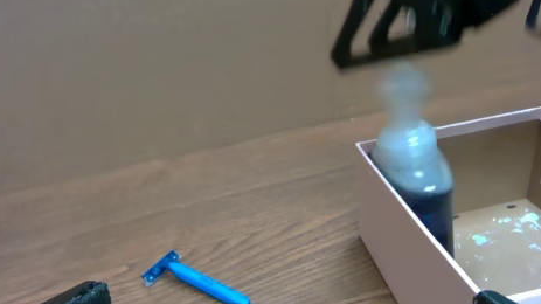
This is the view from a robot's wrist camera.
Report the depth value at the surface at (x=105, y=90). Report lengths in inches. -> Depth: 21.8 in.
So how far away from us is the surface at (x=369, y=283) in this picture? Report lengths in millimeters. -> I'd say 316 mm.
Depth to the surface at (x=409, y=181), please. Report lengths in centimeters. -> The depth is 27.3 cm.
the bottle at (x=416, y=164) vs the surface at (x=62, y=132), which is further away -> The farther one is the surface at (x=62, y=132).
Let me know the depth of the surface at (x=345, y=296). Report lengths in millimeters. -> Maybe 308 mm.
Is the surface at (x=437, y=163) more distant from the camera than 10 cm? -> Yes.
